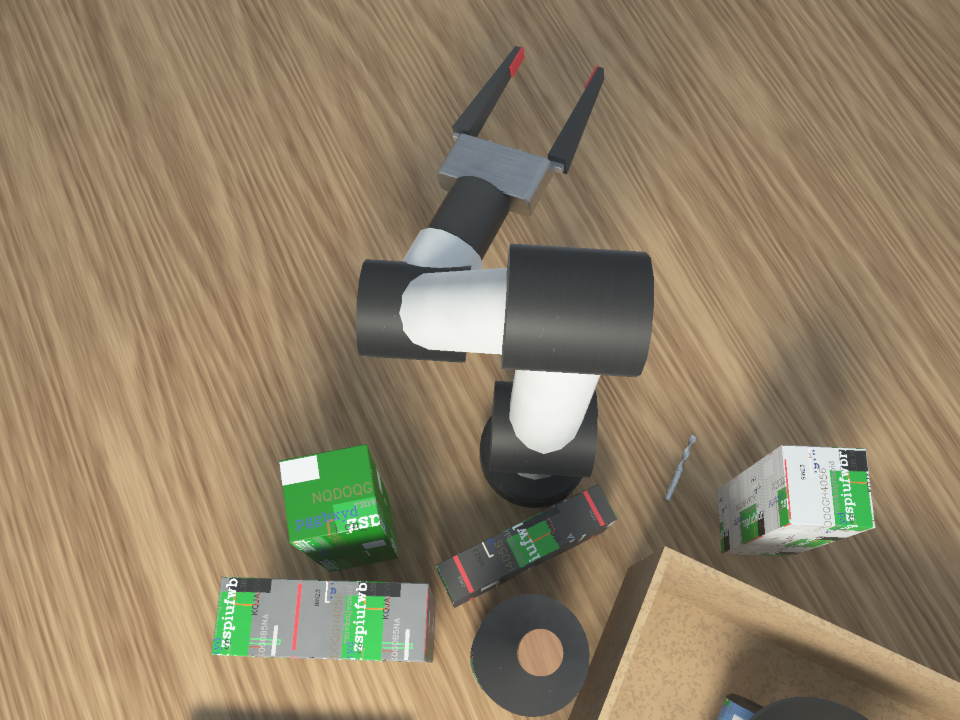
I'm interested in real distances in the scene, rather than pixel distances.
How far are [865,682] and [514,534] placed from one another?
1.241 ft

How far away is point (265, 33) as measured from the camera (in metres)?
1.117

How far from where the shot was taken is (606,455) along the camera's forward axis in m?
0.933

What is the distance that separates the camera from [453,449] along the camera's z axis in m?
0.931

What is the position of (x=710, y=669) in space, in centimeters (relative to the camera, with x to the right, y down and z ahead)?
(23.3, 31.3, 85.6)

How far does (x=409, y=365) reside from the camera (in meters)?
0.963

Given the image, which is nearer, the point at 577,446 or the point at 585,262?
the point at 585,262

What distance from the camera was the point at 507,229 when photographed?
1.026 m

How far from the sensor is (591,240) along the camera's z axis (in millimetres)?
1023

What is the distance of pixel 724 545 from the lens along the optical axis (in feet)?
2.913

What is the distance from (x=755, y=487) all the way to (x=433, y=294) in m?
0.361

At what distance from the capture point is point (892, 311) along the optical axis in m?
0.999

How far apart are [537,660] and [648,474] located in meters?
0.397

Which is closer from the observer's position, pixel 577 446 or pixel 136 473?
pixel 577 446

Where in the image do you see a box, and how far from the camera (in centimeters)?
(338, 508), 68.4 centimeters

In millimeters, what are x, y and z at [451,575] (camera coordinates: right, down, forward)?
(-27, 203, 800)

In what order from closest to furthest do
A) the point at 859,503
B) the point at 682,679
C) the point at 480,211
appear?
1. the point at 859,503
2. the point at 480,211
3. the point at 682,679

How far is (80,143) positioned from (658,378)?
0.763 m
